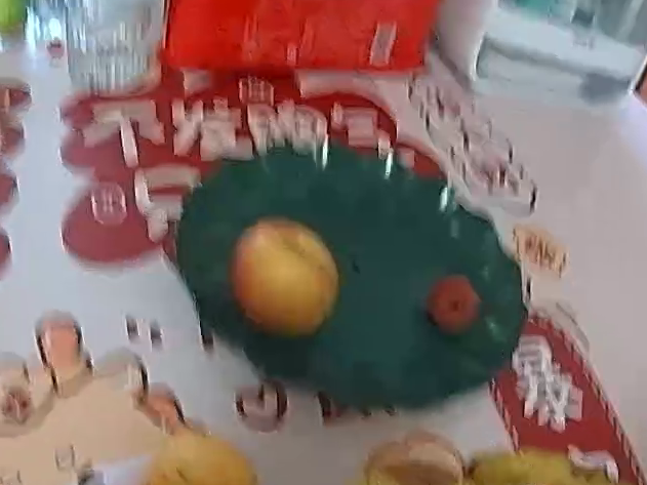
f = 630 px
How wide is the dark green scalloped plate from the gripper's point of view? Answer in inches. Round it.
9 inches
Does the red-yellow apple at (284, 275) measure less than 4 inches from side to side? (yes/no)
yes
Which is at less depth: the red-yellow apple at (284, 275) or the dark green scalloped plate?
the red-yellow apple
